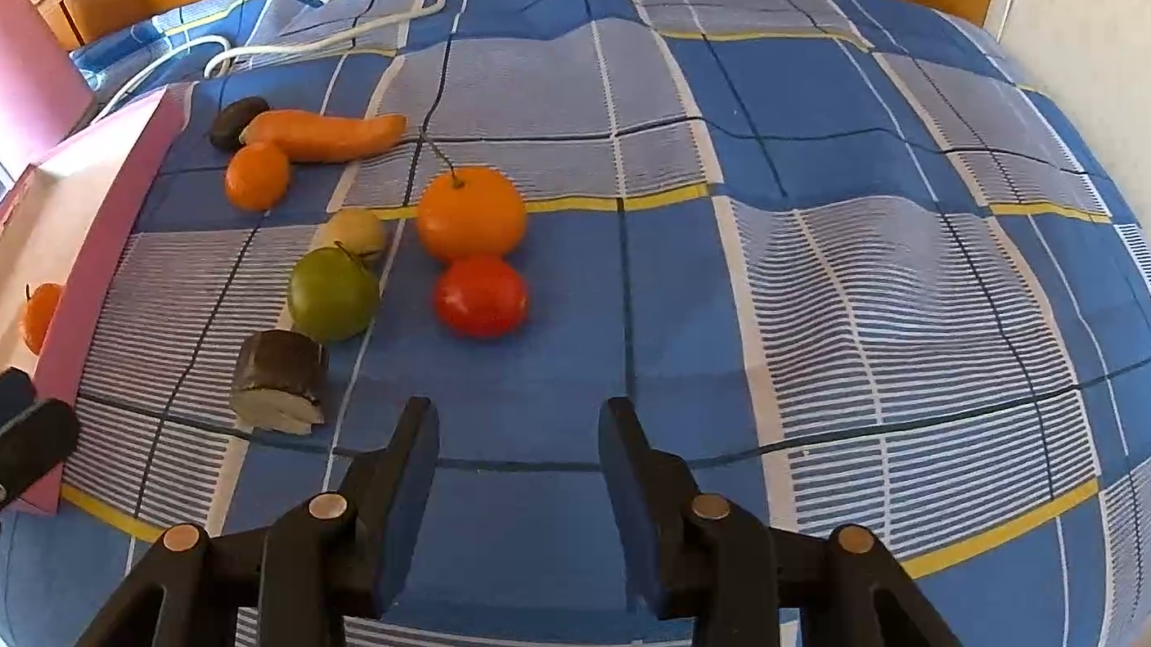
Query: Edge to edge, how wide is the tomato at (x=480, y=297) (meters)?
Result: Around 0.031 m.
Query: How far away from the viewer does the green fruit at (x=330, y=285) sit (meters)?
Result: Around 0.162 m.
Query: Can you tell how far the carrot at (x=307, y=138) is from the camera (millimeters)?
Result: Around 236 mm.
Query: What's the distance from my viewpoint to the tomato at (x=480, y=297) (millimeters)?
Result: Around 159 mm.
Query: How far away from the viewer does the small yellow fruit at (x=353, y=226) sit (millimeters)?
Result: Around 188 mm.
